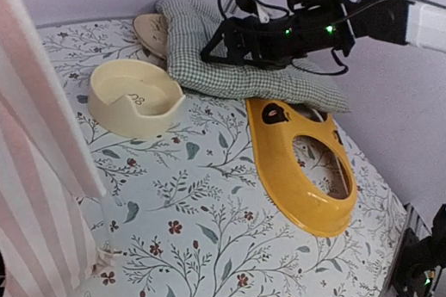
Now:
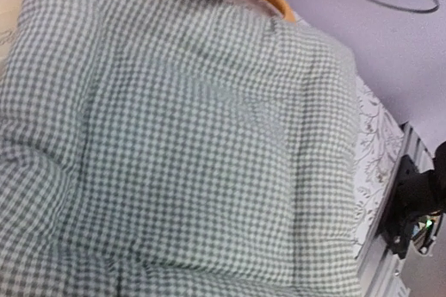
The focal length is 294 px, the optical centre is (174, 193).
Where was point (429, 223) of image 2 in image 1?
[428, 281]
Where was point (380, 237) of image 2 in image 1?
[392, 287]
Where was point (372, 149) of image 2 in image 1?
[384, 222]
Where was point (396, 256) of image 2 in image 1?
out of view
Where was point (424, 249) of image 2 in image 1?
out of view
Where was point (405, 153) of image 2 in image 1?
[408, 227]
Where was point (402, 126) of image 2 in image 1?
[405, 206]
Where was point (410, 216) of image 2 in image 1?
[414, 273]
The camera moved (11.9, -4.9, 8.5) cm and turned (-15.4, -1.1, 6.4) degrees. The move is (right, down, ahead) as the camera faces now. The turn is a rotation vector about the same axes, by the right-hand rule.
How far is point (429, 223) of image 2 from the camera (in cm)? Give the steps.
Same point in image 1: (428, 281)
Lens distortion: too large to triangulate
Estimated depth ≈ 37.5 cm
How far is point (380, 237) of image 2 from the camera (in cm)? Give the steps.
Same point in image 1: (392, 287)
Lens distortion: too large to triangulate
Estimated depth ≈ 32.8 cm
